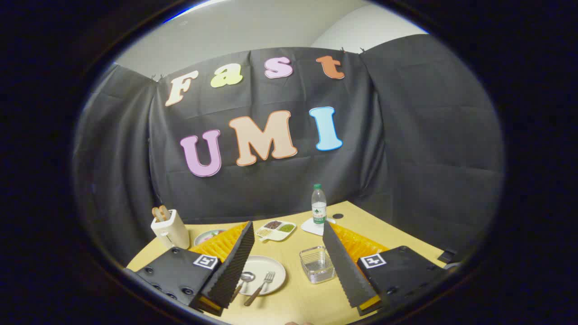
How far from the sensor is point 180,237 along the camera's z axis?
0.415 m

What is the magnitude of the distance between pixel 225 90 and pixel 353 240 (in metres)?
0.940

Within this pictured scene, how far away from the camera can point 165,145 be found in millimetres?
678

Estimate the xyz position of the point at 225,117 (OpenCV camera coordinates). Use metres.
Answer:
(-0.365, -0.320, 0.710)

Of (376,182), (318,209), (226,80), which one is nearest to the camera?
(318,209)

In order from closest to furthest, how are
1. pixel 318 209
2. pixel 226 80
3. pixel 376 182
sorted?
pixel 318 209 → pixel 226 80 → pixel 376 182

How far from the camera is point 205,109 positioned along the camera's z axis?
2.255 ft

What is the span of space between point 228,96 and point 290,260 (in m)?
0.943

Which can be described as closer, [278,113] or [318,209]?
[318,209]

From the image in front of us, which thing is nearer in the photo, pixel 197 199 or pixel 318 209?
pixel 318 209

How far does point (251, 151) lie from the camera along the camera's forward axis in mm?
757

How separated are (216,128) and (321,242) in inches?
31.79

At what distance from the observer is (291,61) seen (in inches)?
27.58

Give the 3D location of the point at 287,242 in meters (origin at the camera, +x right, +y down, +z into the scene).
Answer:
(-0.017, 0.336, 0.518)

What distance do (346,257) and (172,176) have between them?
1.012m

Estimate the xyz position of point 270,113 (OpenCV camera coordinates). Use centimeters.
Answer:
(-11.2, -33.4, 73.8)

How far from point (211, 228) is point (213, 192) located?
0.801 feet

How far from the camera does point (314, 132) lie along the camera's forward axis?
781 millimetres

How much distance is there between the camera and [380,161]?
0.849 metres

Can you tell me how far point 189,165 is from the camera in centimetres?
71.8

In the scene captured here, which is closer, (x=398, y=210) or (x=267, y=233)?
(x=267, y=233)

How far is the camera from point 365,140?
0.796m

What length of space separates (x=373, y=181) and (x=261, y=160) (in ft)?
2.339
